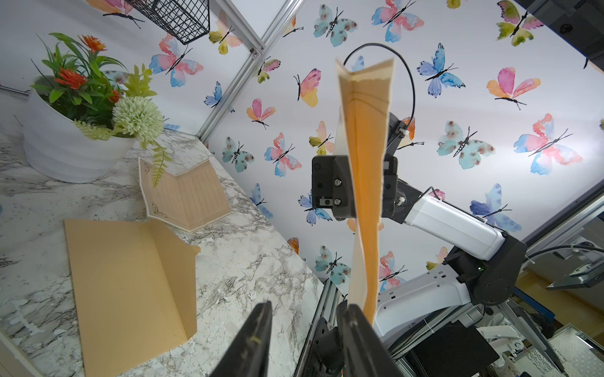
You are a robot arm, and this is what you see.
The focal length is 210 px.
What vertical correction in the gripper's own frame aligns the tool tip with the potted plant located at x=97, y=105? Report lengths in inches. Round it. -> 2 inches up
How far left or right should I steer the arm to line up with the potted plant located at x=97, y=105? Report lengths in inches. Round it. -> 12 inches left
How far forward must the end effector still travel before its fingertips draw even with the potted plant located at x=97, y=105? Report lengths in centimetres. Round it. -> 28 centimetres
